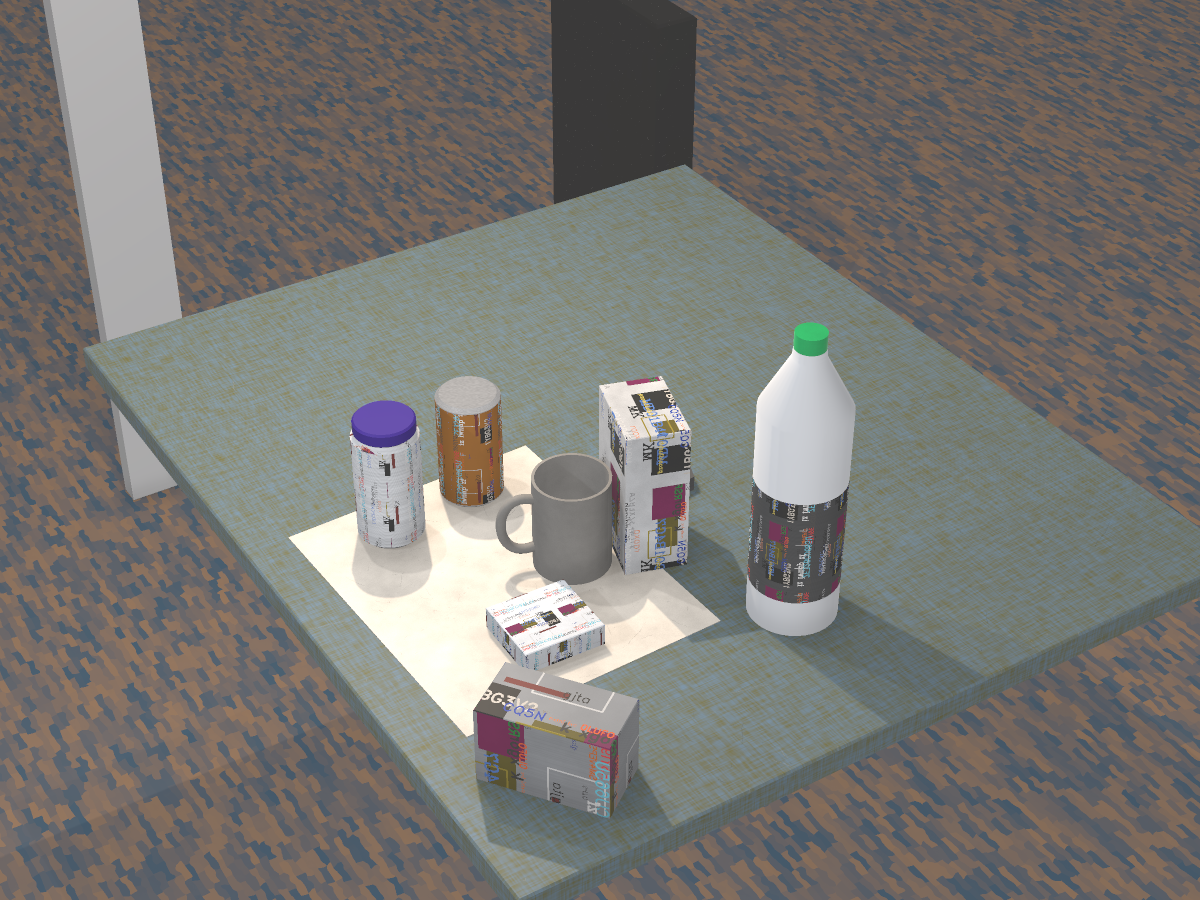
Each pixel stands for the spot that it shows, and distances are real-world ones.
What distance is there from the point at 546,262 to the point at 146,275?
1.130m

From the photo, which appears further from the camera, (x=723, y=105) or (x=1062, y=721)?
(x=723, y=105)

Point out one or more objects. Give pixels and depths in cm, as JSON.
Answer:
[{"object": "can", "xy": [469, 441], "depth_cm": 202.5}]

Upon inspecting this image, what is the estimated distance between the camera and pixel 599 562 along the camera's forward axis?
6.480ft

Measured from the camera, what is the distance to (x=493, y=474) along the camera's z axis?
206.2cm

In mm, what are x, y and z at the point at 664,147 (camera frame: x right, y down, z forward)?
(98, -459, 3092)

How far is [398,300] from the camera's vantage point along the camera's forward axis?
94.68 inches

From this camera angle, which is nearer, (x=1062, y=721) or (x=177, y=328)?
(x=177, y=328)

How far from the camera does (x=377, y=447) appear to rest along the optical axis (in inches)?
76.76

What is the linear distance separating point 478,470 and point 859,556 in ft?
1.277

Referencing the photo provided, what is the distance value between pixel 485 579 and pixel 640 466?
0.649 feet

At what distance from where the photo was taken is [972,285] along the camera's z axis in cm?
418.9

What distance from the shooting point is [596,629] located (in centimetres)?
189.1

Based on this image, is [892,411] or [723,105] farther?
[723,105]

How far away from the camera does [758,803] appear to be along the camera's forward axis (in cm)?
177.0

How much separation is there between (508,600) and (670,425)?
22.5cm

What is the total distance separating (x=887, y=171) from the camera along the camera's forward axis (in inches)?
180.67

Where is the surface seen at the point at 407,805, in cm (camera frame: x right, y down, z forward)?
(-28.3, 52.2, 299.6)
